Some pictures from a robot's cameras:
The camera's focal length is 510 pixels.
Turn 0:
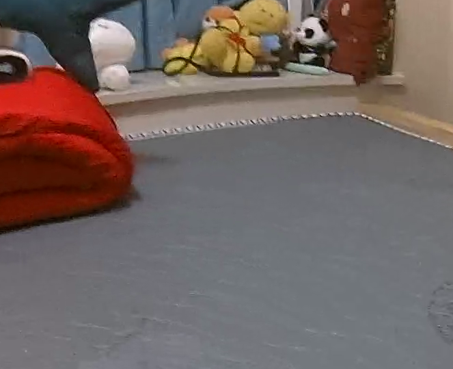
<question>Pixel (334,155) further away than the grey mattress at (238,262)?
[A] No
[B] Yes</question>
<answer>B</answer>
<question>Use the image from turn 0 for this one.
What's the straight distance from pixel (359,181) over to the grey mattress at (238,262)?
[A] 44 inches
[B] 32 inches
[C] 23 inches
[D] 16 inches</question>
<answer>D</answer>
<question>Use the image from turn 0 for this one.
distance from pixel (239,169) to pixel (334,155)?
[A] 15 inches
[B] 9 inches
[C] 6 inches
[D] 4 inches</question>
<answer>B</answer>
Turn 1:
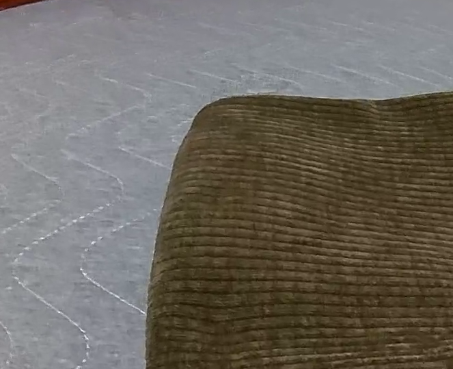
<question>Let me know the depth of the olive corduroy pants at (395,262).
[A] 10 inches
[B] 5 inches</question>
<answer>A</answer>
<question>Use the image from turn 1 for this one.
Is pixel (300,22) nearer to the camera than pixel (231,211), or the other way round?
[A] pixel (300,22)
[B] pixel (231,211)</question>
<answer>B</answer>
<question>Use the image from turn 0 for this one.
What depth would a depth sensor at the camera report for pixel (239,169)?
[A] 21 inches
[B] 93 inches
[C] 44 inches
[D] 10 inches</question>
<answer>C</answer>
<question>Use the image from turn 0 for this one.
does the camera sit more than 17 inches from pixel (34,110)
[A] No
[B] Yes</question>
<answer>B</answer>
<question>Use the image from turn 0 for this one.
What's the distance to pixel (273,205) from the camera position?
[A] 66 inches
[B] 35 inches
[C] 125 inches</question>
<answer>B</answer>
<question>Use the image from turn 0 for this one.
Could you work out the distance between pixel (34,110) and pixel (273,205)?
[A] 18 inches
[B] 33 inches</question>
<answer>A</answer>
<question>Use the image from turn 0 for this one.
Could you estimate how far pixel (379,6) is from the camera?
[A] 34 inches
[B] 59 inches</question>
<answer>B</answer>
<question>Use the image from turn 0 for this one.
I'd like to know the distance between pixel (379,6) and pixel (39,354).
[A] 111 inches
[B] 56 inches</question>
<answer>B</answer>
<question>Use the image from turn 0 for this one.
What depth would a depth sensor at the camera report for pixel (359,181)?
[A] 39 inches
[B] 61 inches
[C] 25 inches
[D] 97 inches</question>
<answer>A</answer>
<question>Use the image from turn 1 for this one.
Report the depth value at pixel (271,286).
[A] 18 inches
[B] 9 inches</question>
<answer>B</answer>
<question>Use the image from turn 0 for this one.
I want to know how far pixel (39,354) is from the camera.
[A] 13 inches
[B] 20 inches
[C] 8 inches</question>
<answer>B</answer>
